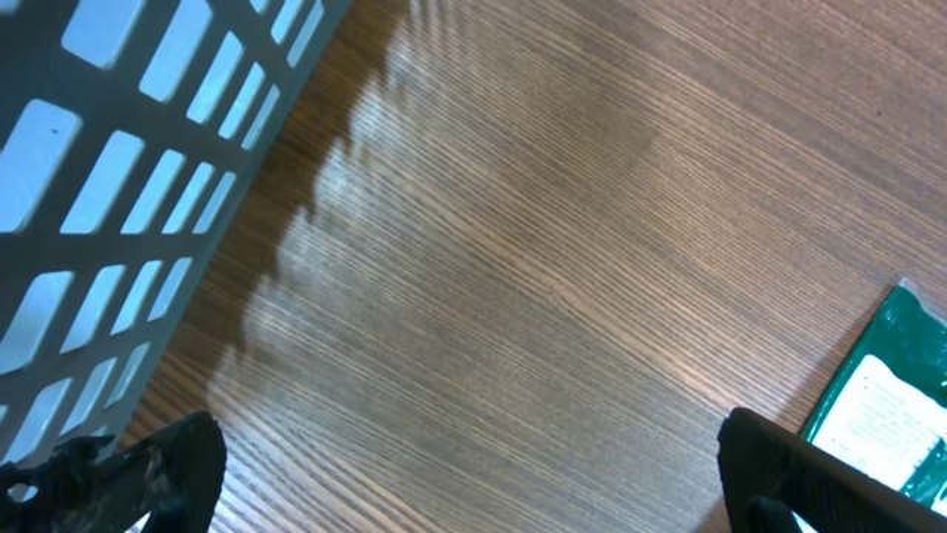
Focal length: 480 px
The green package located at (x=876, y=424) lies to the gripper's right.
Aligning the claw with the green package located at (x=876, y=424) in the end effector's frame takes 20 centimeters to the right and 10 centimeters down.
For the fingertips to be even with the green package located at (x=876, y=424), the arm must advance 11 centimeters.
